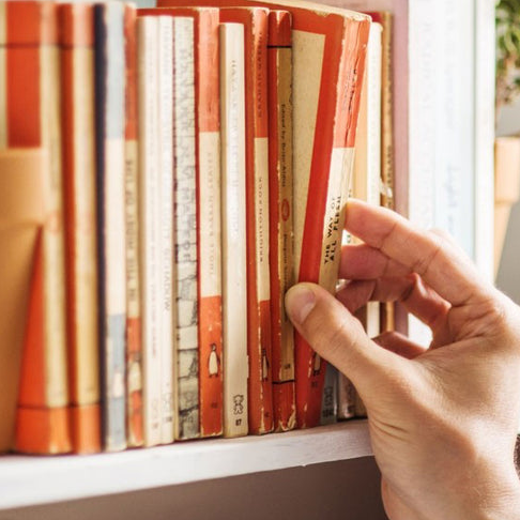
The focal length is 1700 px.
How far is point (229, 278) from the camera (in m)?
0.73
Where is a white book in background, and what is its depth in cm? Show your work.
Location: (150, 226)
Edges: (147, 20), (153, 444)
Size in the image = √((153 - 147)² + (444 - 20)²) = 424 px
Real size ≈ 17.6 cm
Distance from the camera = focal length · real size / size in the image = 1700 · 17.6 / 424 = 70.6 cm
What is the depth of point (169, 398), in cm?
71.3
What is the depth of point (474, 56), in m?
0.87
